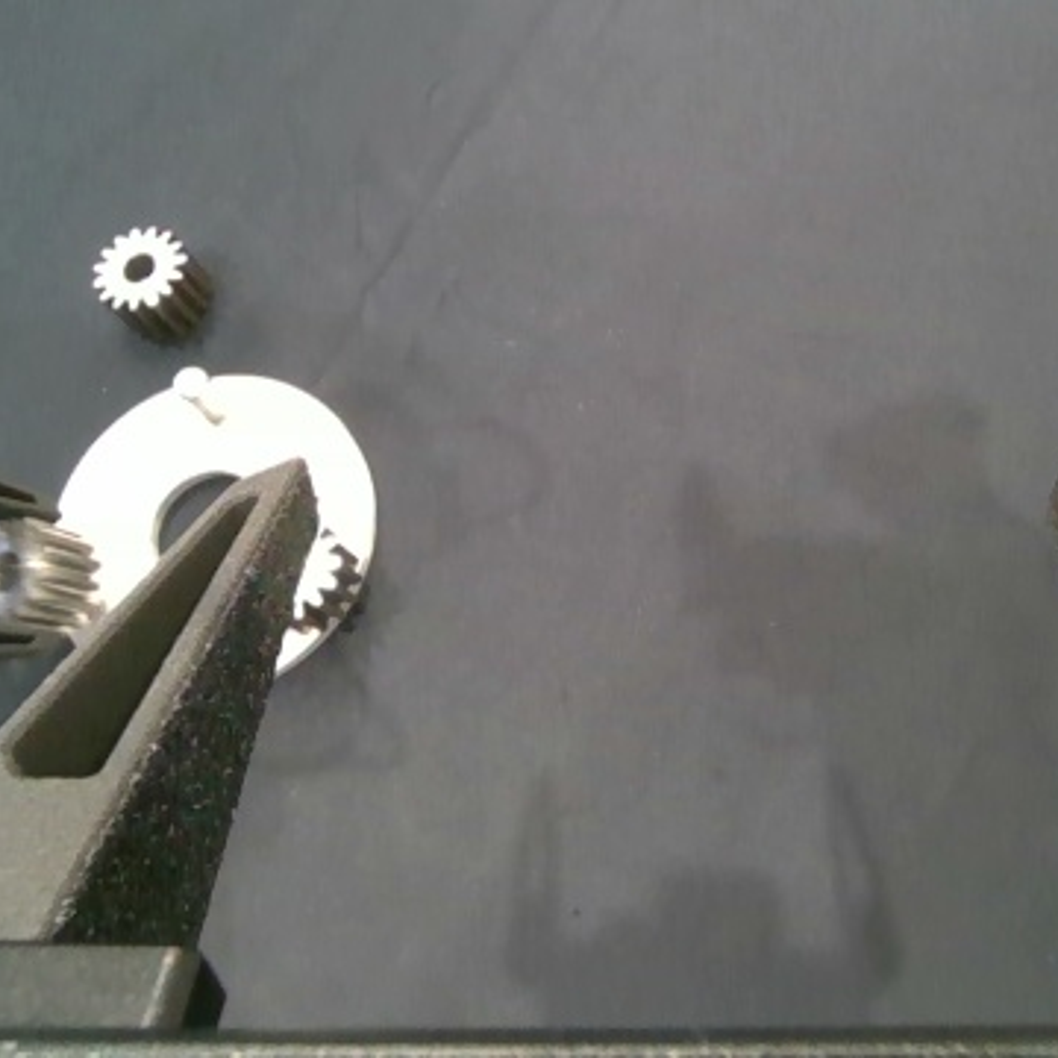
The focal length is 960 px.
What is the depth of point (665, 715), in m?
0.36
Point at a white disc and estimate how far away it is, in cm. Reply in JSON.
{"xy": [233, 424], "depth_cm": 40.7}
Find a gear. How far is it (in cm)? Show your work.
Pixel: (154, 289)
Endpoints: (126, 318), (184, 248)
Apparent size = √((184 - 126)² + (318 - 248)²) = 91 px
True size ≈ 4.0 cm
Distance from the camera = focal length × true size / apparent size = 960 × 4.0 / 91 = 42.2 cm
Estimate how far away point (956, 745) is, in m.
0.34
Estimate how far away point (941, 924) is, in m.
0.33
